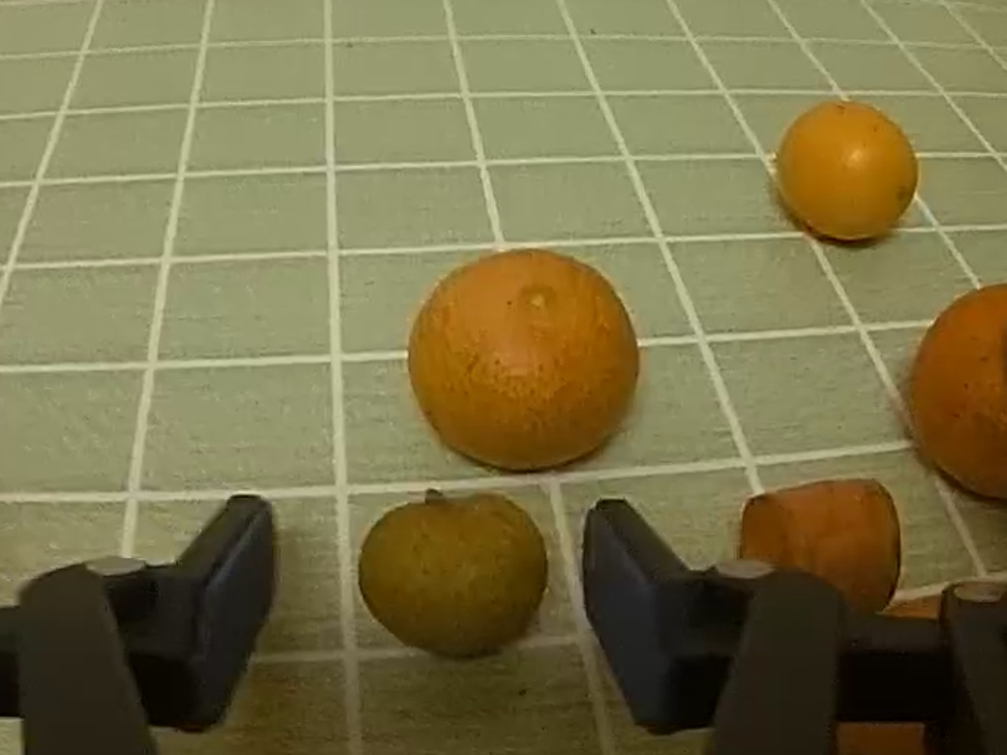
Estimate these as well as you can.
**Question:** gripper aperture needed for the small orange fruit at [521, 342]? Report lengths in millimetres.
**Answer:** 39 mm

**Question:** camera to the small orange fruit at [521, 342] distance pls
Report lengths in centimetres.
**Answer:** 17.8 cm

